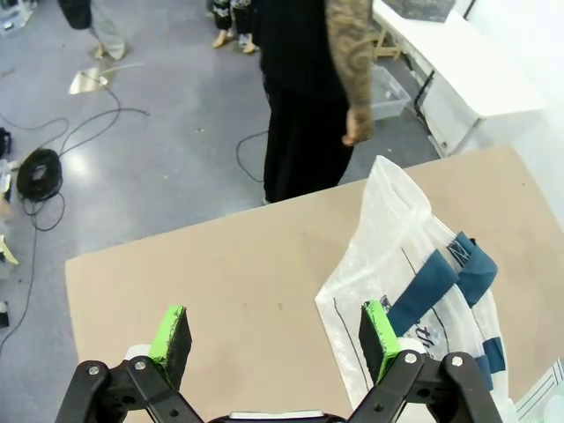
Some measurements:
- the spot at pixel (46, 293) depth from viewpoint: 1.4 metres
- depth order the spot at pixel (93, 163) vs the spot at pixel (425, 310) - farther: The spot at pixel (93, 163)
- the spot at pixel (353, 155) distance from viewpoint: 1.8 metres
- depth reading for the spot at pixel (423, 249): 0.3 metres
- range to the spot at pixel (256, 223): 0.6 metres
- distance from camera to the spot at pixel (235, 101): 2.1 metres
